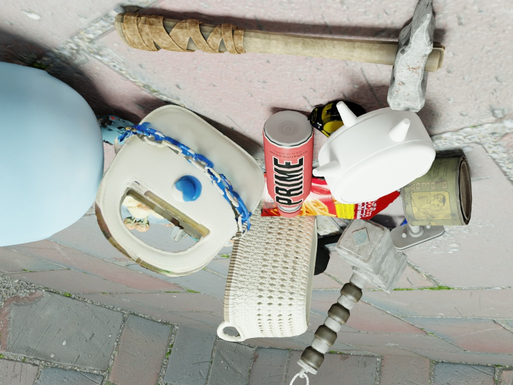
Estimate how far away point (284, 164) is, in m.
0.627
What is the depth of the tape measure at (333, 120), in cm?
58.6
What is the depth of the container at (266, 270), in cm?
85.5
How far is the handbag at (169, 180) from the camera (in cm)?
63.2
